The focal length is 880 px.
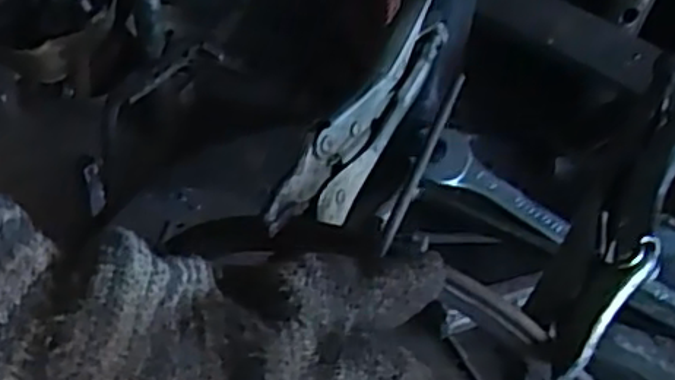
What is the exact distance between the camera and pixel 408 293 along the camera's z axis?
312 millimetres

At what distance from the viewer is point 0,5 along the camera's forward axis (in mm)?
1639

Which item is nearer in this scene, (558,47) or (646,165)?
(646,165)

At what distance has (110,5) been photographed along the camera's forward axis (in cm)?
157.5

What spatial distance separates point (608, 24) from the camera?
57.9 cm

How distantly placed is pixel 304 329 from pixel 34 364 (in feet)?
0.272

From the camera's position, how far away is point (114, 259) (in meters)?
0.248

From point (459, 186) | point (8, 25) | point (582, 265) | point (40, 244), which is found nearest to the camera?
point (40, 244)

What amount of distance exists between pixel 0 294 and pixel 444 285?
0.166 meters

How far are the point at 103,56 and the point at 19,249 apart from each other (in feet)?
4.595

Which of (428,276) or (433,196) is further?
(433,196)

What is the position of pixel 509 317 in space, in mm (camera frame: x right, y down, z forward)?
(66, 49, 340)

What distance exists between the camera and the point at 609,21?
58.3cm

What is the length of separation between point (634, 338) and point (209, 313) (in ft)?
0.950

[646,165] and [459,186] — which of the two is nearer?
[646,165]

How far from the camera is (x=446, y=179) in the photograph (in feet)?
1.724

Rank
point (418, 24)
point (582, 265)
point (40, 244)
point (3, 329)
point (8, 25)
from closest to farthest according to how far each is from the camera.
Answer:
1. point (3, 329)
2. point (40, 244)
3. point (582, 265)
4. point (418, 24)
5. point (8, 25)

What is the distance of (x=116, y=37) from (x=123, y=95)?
40.89 inches

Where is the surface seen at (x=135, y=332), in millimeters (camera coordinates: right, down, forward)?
(-55, 39, 241)

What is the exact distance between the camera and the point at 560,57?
0.556 metres

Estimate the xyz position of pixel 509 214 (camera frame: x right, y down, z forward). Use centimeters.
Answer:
(10.1, 1.4, 52.0)

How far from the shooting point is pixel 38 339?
23.0cm

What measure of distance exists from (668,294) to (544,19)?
0.187m
